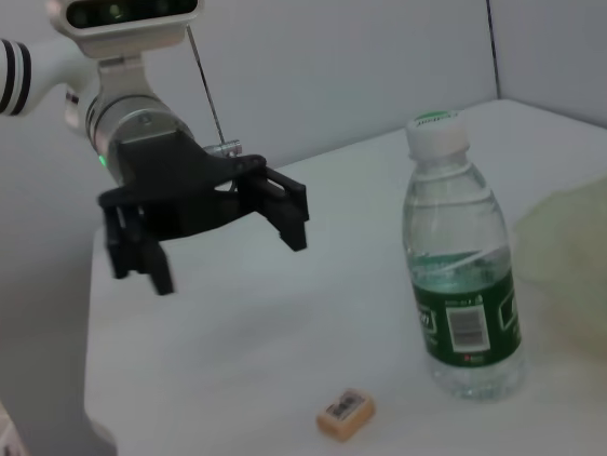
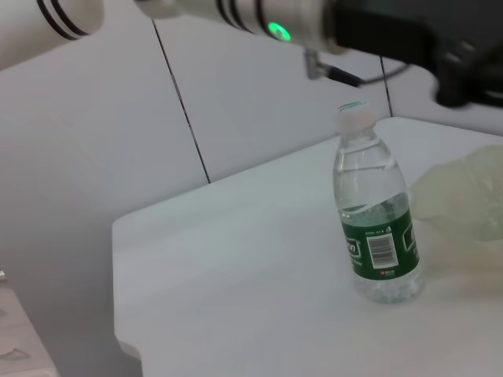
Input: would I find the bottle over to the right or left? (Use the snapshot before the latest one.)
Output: right
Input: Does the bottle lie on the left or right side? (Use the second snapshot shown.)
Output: right
